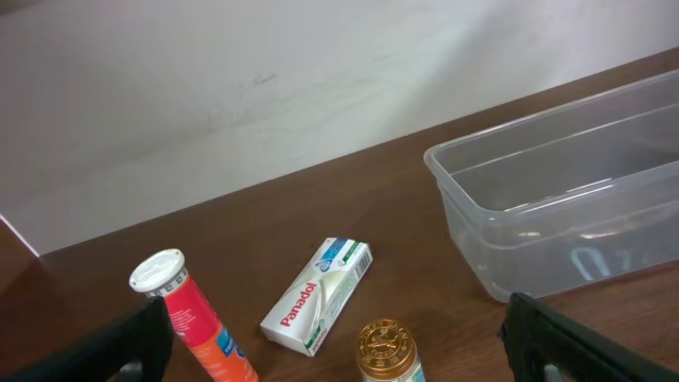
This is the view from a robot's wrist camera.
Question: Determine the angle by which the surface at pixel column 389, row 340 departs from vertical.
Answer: 88 degrees

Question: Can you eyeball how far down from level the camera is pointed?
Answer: 28 degrees

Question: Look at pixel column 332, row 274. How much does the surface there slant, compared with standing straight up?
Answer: 81 degrees

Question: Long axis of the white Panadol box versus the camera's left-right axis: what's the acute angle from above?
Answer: 57 degrees

